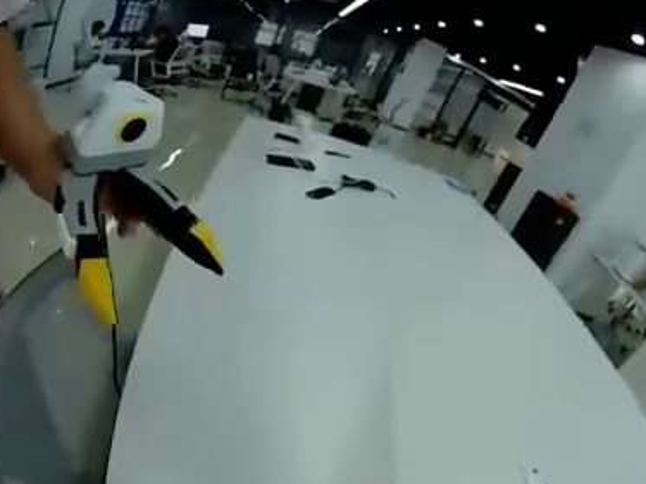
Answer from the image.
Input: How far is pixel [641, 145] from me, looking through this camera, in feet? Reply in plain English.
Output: Along the camera's viewing axis, pixel [641, 145] is 7 ft out.
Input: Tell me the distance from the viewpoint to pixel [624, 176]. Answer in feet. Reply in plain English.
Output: Measured from the camera, pixel [624, 176] is 7 ft away.
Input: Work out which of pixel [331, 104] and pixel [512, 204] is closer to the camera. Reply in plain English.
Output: Of pixel [512, 204] and pixel [331, 104], the one nearer the lens is pixel [512, 204].
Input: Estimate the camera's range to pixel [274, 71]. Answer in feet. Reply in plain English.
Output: Looking through the camera, pixel [274, 71] is about 19 ft away.
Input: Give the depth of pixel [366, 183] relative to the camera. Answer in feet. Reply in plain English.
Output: The photo places pixel [366, 183] at a depth of 4 ft.
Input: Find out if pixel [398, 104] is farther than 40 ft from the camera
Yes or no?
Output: no
